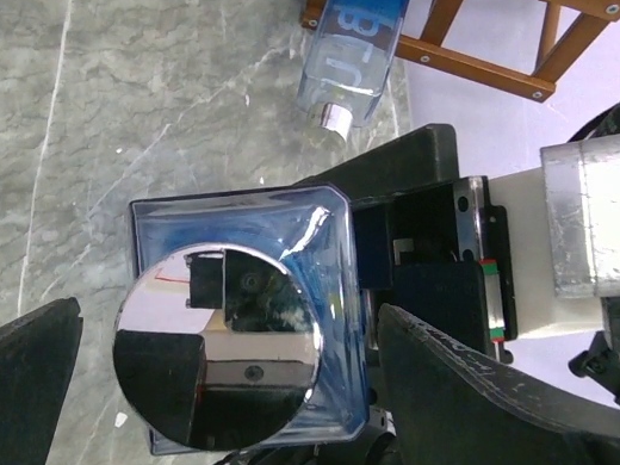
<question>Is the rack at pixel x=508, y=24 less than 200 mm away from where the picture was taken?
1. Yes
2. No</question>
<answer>2.</answer>
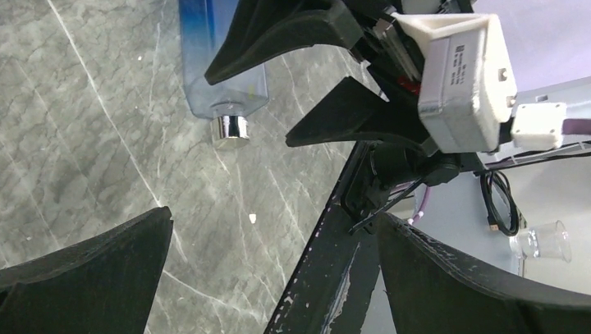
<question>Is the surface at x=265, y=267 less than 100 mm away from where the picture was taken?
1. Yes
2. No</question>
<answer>2.</answer>
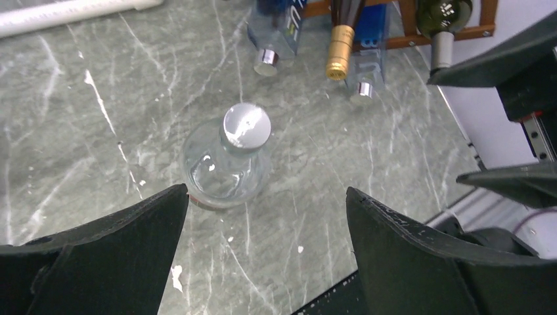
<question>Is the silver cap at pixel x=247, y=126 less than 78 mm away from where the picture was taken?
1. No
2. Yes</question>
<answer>1.</answer>
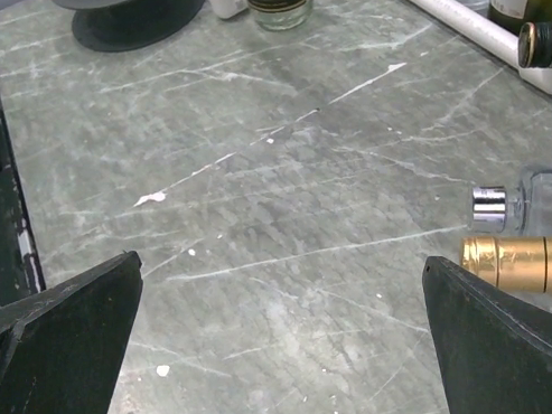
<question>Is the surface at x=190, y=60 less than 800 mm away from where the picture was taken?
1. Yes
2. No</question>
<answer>1.</answer>
